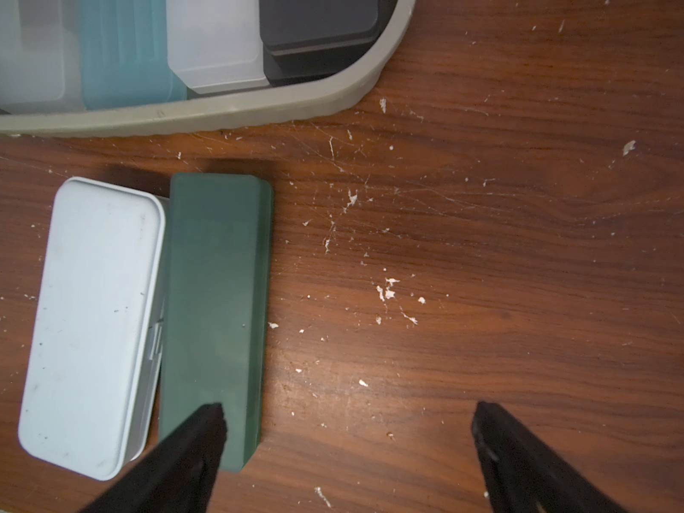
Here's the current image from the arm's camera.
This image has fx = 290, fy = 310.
Checking: how far is the wooden table at (491, 266) from my camera right now?
About 21 centimeters.
What's the camera depth reading for the dark green case at (215, 301)?
Looks like 20 centimeters.
What's the distance from my viewpoint to pixel (548, 361)?
Close to 21 centimeters.
How far is the light blue case at (95, 319) from me, looking through this camera?
I'd say 21 centimeters.
I'd like the distance from the camera to pixel (146, 242).
I'd say 20 centimeters.
how far apart the wooden table at (491, 266) and the dark green case at (215, 301)
Close to 20 centimeters.
Estimate the camera's range to pixel (529, 390).
Depth: 21 centimeters.
Could you estimate how far pixel (184, 167) is from the camera?
Approximately 23 centimeters.
